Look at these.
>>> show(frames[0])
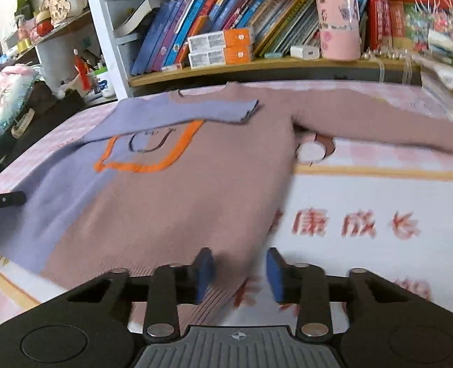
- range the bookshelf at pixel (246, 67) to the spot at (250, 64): 1 cm
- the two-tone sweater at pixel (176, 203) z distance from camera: 22 cm
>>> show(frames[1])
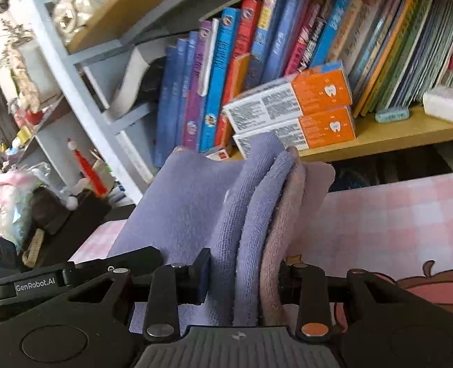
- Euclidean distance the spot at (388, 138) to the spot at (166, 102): 33 cm
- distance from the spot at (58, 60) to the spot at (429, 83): 52 cm
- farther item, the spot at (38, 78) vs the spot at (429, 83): the spot at (38, 78)
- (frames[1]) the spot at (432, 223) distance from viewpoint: 16 cm
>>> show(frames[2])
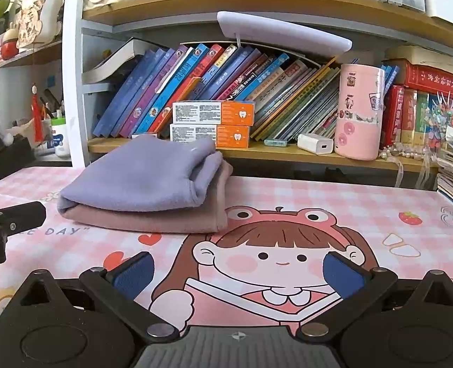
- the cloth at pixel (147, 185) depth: 26 cm
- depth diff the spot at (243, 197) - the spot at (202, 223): 10 cm
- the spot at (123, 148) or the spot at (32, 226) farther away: the spot at (123, 148)
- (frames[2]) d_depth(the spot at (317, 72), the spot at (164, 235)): 15 cm
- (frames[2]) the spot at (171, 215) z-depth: 26 cm
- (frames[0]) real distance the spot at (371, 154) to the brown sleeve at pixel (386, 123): 7 cm
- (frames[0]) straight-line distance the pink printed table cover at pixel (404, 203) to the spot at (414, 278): 7 cm
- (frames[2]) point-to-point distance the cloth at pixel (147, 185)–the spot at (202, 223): 7 cm
